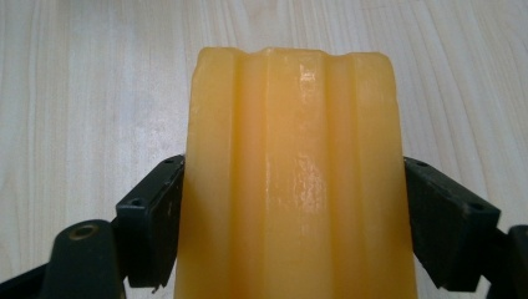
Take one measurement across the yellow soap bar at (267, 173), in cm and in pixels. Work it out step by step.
Real size ≈ 6.4 cm
Endpoints: (186, 173), (404, 173)
Apparent size = 404 − 186 = 218 px
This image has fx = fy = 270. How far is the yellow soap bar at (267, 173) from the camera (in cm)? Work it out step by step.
Depth = focal length × real size / apparent size = 270 × 6.4 / 218 = 7.9 cm
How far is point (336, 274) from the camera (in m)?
0.07
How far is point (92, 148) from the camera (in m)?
0.18
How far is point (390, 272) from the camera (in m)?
0.07
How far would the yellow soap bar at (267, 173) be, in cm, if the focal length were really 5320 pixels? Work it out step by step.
Depth = focal length × real size / apparent size = 5320 × 6.4 / 218 = 156.2 cm
